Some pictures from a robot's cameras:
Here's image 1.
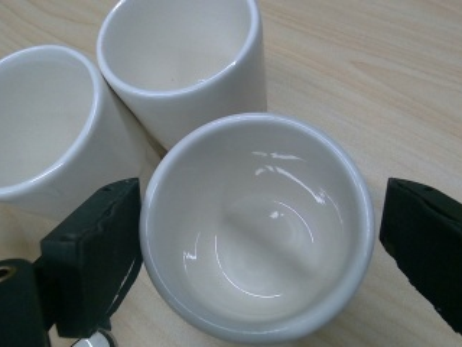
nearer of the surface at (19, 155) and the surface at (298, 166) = surface at (298, 166)
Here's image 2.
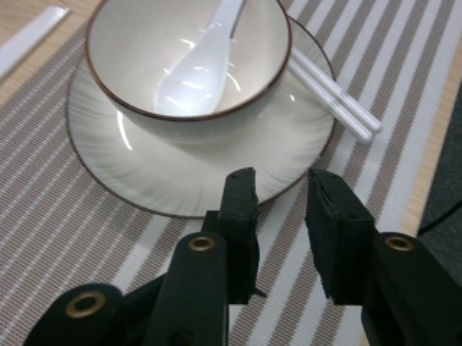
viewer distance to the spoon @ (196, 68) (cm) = 20.6
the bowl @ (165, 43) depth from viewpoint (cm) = 22.8
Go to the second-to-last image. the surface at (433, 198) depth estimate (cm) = 7.7
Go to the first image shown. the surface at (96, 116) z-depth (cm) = 10.5
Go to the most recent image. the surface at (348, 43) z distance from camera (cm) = 26.5
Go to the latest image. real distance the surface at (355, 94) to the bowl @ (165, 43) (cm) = 15.1
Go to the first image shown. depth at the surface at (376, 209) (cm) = 14.7
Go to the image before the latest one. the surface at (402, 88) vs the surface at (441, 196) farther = surface at (402, 88)
